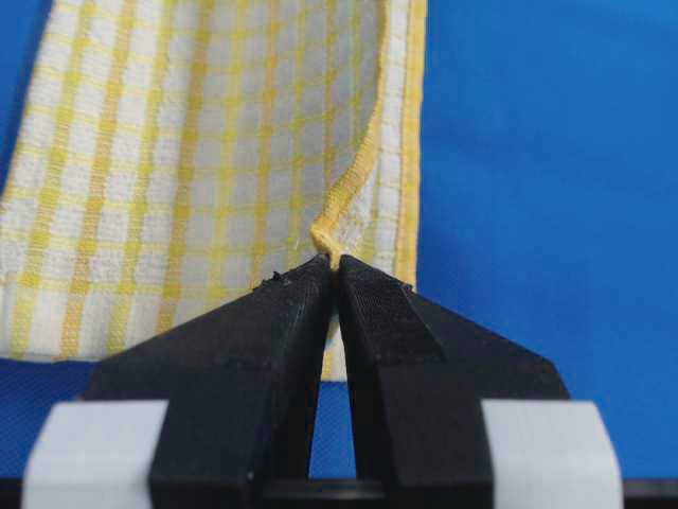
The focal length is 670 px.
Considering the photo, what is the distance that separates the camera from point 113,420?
69 millimetres

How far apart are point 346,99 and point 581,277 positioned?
11.2 cm

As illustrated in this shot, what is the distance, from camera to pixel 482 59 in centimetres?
27.7

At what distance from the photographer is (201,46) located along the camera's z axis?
24.3cm

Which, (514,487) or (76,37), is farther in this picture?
(76,37)

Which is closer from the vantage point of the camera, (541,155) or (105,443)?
(105,443)

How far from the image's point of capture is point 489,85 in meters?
0.27

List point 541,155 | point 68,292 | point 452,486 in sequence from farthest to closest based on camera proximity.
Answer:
point 541,155
point 68,292
point 452,486

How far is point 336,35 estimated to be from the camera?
0.24m

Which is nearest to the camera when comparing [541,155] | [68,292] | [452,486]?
[452,486]

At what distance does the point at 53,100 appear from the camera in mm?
219

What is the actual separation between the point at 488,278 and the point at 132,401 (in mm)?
190

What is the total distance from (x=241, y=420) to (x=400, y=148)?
0.19 meters

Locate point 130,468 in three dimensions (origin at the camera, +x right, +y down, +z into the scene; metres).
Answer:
(-0.018, 0.020, 0.063)

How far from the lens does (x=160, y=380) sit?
75mm

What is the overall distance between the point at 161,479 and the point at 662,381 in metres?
0.24

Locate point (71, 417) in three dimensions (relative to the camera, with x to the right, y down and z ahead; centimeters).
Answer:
(-2.6, 1.7, 6.9)

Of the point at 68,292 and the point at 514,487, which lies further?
the point at 68,292

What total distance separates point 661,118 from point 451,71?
0.10m

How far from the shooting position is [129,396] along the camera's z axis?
0.238 ft

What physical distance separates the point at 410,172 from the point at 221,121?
0.228 feet

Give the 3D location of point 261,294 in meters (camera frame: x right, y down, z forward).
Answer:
(-0.011, 0.008, 0.115)

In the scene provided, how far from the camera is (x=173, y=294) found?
212 mm
